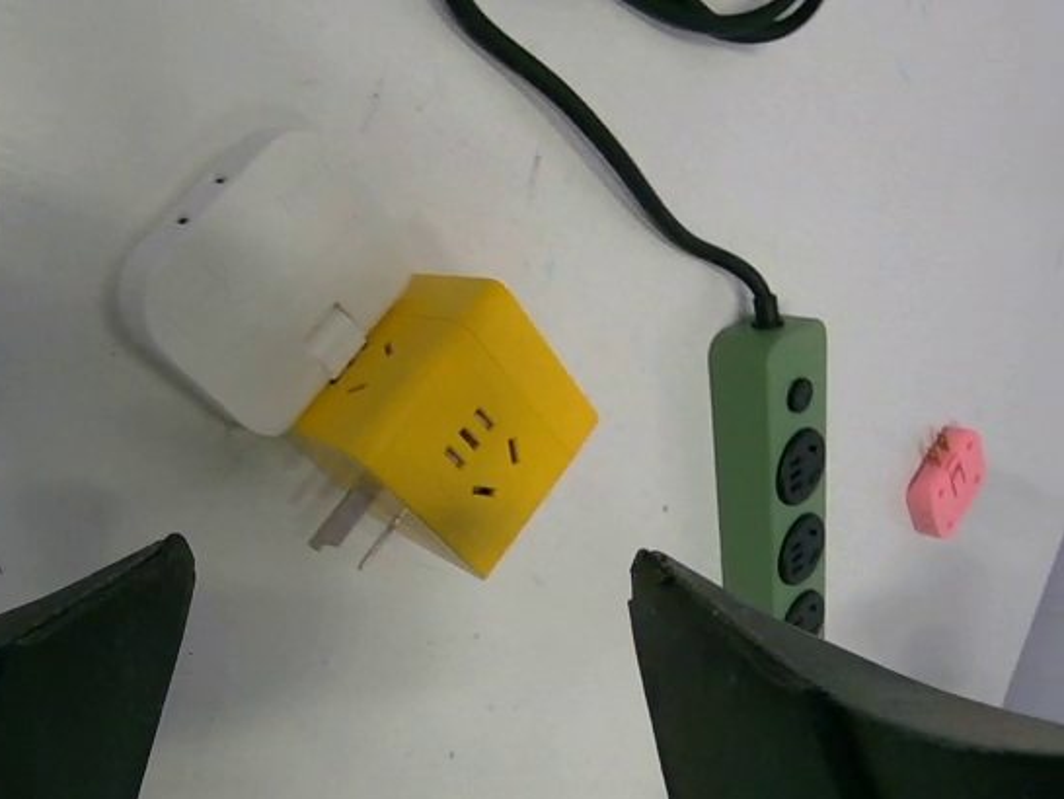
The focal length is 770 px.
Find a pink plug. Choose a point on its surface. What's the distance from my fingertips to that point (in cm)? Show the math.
Where the fingertips would meet: pixel (409, 563), depth ≈ 14.9 cm
Pink plug: pixel (942, 492), depth ≈ 48.0 cm
Ahead = object depth − fingertip depth = 48.0 − 14.9 = 33.1 cm
Right of the fingertips ≈ 32.5 cm
Down from the fingertips ≈ -0.5 cm
Distance = √(ahead² + right² + down²) = √(33.1² + 32.5² + (-0.5)²) = 46.4 cm
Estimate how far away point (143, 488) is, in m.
0.209
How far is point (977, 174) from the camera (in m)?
0.440
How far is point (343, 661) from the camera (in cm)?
26.2
